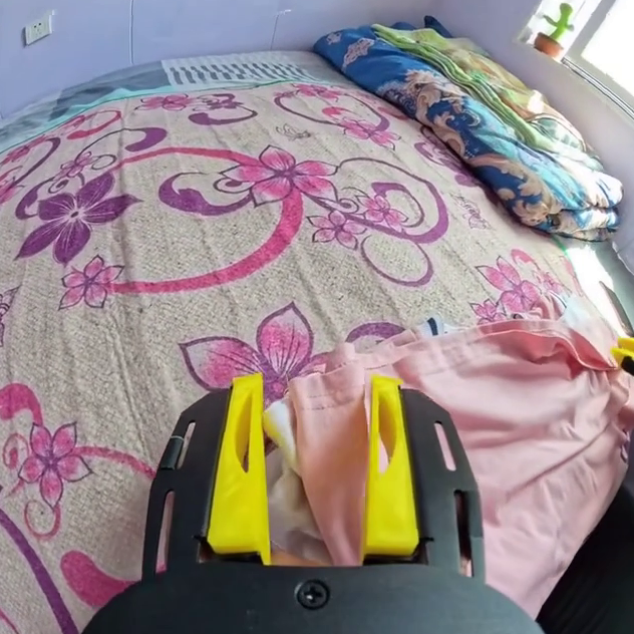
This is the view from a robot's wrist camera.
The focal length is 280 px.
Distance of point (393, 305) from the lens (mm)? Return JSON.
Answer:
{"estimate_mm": 293}
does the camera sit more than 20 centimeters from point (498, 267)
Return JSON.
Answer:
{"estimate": true}
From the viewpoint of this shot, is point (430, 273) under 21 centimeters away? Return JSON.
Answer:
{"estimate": false}
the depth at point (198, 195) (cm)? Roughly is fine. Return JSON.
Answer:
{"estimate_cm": 32}
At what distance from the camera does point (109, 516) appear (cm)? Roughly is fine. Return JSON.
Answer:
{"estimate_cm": 13}
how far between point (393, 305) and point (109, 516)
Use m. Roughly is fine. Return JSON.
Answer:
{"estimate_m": 0.32}
